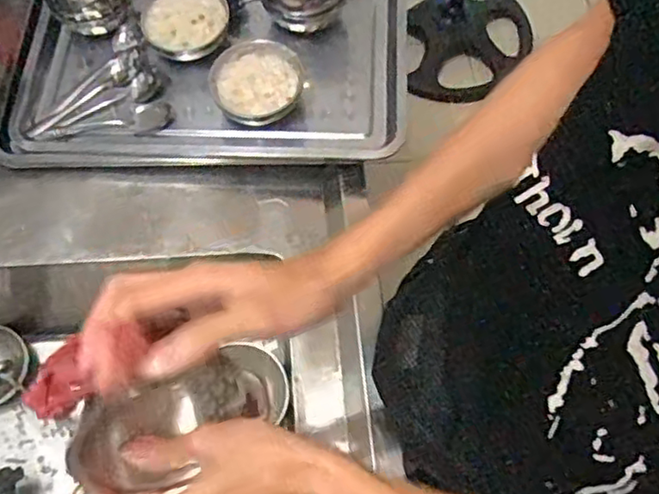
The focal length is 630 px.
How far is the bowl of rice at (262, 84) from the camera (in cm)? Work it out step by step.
Edges: (210, 83), (304, 83)
Real size ~ 11.2 cm
Size in the image = 304 - 210 = 94 px
Distance from the camera = focal length * real size / size in the image = 630 * 11.2 / 94 = 75.1 cm
